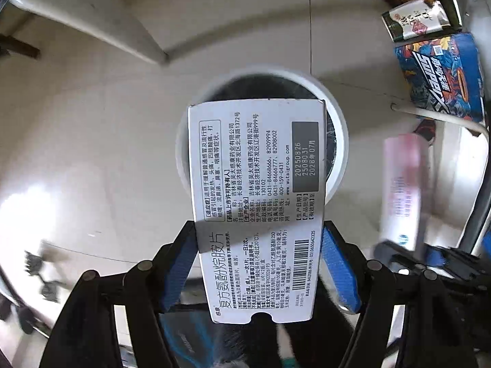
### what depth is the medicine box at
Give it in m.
Approximately 0.094m.

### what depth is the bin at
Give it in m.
Approximately 0.291m.

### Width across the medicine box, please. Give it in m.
Approximately 0.064m.

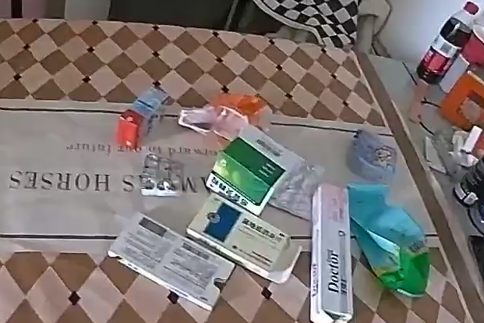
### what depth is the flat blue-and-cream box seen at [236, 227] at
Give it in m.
Approximately 0.480m.

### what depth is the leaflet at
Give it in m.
Approximately 0.436m.

